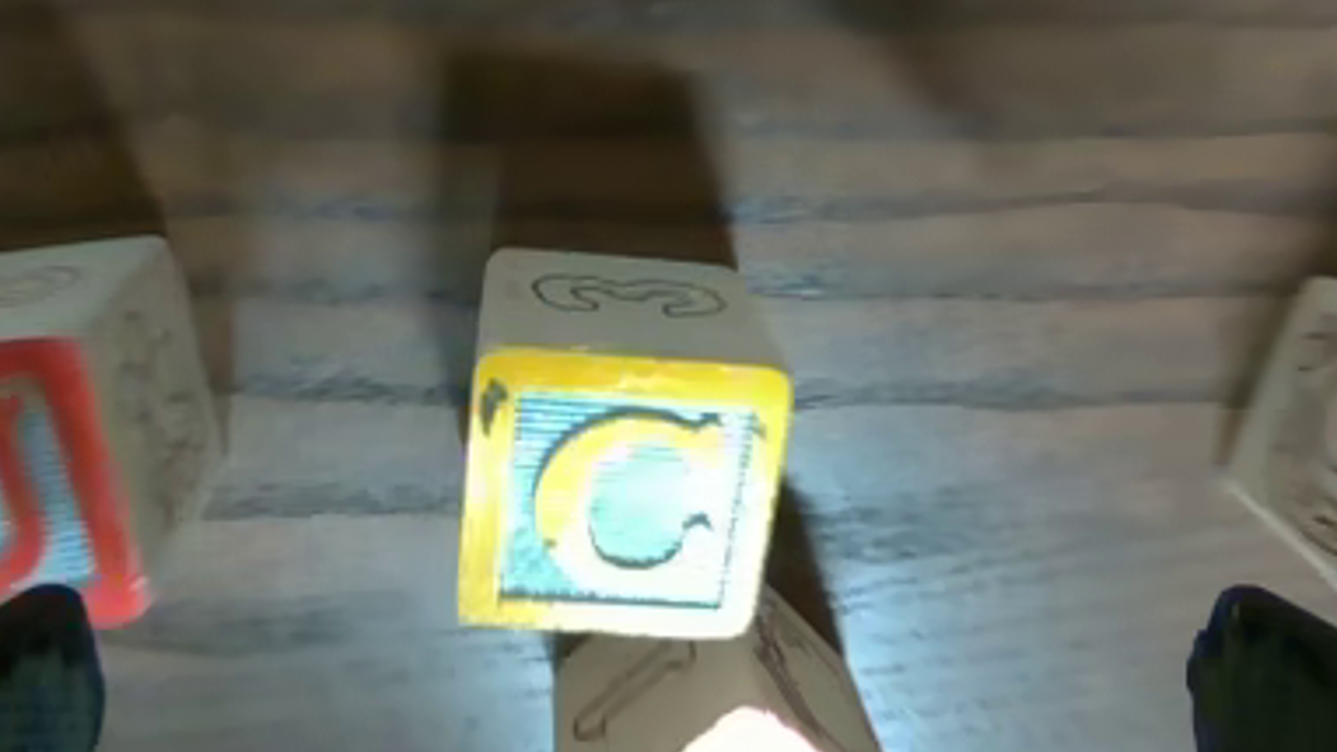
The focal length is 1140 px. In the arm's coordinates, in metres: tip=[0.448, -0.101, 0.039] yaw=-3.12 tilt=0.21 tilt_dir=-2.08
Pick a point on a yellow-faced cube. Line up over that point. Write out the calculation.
Yellow-faced cube: pixel (631, 386)
Where the gripper would land: (608, 554)
Error right in the picture ~ 0.002 m
Error up in the picture ~ 0.018 m
Picture right, in the arm's axes = (cos(yaw), sin(yaw)) = (cos(-3.12), sin(-3.12)) = (-1.000, -0.022)
Picture up, in the arm's axes = (-sin(yaw), cos(yaw)) = (0.022, -1.000)
Move = error right * picture right + error up * picture up = 0.002 * (-1.000, -0.022) + 0.018 * (0.022, -1.000) = (-0.002, -0.018) m
Target = tip + move = (0.448, -0.101) + (-0.002, -0.018) = (0.446, -0.119) m
Length of the move = sqrt((-0.002)**2 + (-0.018)**2) = 0.018 m
Already lined up (within 0.02 m)? 0.018 < 0.02, so yes
